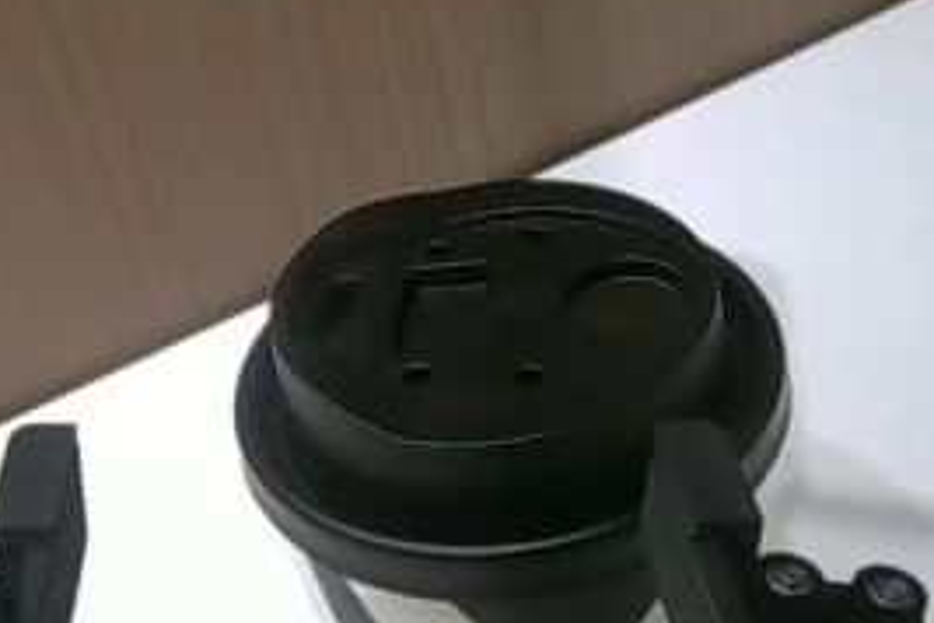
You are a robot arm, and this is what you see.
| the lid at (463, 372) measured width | 3.1 inches |
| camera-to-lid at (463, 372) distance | 7.5 inches |
